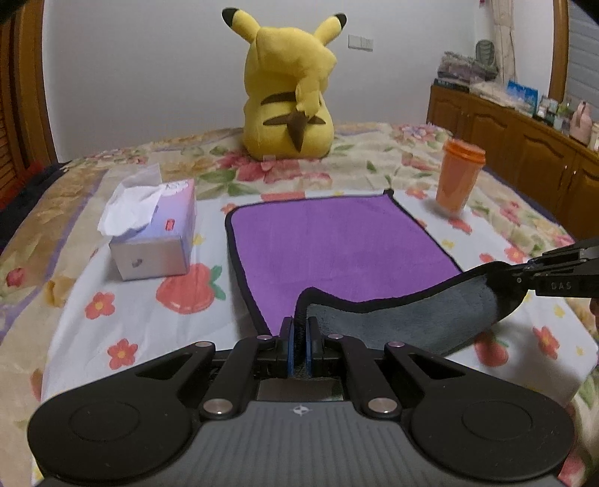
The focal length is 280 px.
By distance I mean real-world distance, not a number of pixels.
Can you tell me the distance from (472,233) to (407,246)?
0.16 metres

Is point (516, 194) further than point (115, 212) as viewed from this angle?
Yes

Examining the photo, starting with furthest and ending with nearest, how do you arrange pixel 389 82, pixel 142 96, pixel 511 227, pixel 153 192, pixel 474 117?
pixel 389 82, pixel 474 117, pixel 142 96, pixel 511 227, pixel 153 192

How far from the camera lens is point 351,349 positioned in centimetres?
9.3

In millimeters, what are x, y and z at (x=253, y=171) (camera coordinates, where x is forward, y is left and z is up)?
(592, 110, 195)

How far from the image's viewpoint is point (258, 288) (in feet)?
0.96

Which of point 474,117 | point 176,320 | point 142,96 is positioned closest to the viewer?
point 176,320

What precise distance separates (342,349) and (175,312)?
0.730 ft

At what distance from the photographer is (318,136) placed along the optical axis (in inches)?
24.76

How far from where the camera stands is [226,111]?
1.41 meters

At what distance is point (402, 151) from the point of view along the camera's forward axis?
80.1 centimetres

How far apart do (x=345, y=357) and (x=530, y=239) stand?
59.5cm

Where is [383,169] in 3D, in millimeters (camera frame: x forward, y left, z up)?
(661, -203, 228)

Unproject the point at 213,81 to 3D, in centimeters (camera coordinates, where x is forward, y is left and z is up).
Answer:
(127.1, 50.1, 99.4)

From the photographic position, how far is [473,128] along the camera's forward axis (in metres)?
1.33

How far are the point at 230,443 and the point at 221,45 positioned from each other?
169.0 cm

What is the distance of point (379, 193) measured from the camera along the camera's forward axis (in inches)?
19.39

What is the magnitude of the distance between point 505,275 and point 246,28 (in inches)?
31.29

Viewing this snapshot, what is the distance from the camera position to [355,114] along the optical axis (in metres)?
1.63

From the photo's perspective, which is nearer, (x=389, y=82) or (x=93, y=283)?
(x=93, y=283)

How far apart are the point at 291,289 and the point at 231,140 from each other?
642 mm

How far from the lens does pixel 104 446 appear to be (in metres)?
0.04

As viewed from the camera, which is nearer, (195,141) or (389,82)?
(195,141)
